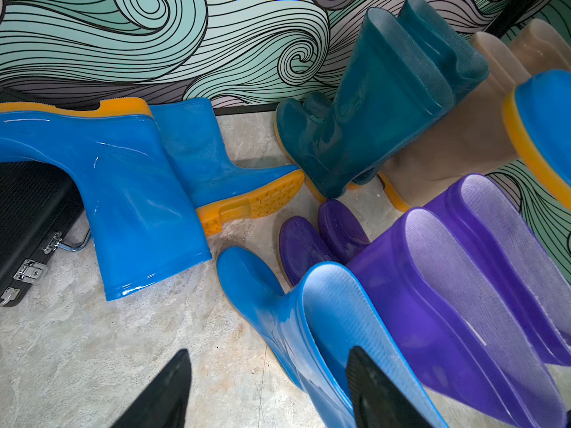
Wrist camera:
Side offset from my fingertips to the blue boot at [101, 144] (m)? 0.253 meters left
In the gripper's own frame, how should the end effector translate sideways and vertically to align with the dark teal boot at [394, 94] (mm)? 154 millimeters right and 82 millimeters up
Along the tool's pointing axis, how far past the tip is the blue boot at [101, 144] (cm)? 30.7 centimeters
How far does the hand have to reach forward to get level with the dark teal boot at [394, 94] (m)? 0.268 meters
